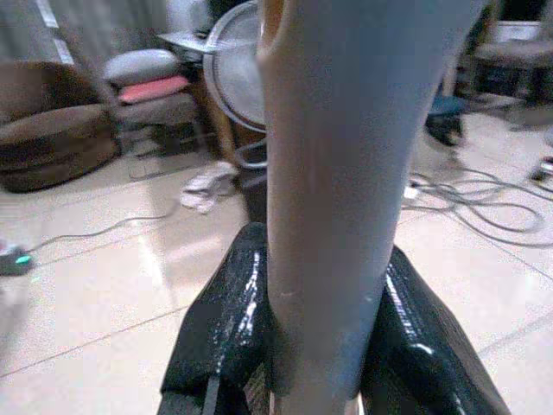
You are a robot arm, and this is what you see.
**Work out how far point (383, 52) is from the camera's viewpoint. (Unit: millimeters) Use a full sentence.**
From where the picture was taken, point (383, 52) is about 48 millimeters away.

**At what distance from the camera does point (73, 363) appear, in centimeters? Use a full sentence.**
Seen from the camera, point (73, 363) lies at a depth of 94.2 centimeters.

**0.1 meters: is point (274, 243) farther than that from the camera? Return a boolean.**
false

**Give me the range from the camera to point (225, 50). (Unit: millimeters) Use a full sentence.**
The z-distance from the camera to point (225, 50) is 1064 millimeters.

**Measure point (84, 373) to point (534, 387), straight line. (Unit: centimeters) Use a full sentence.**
The estimated distance from point (534, 387) to point (84, 373) is 107.6 centimeters.

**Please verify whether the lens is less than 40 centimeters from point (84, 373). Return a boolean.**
false

